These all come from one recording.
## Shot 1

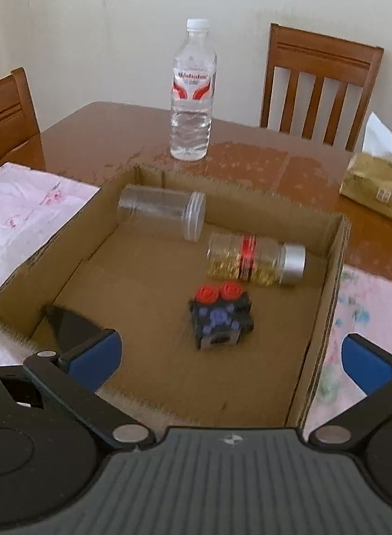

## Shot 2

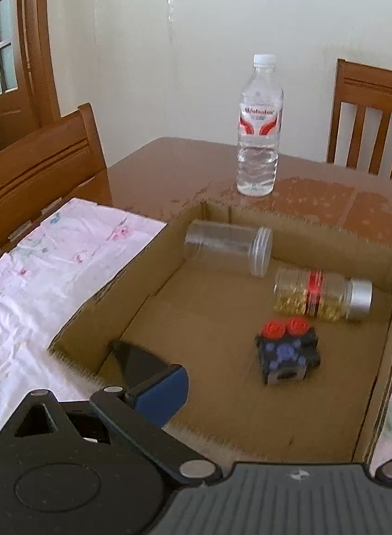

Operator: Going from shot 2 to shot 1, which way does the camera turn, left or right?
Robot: Right.
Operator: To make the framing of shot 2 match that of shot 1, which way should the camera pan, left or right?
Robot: Right.
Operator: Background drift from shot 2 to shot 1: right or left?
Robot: Left.
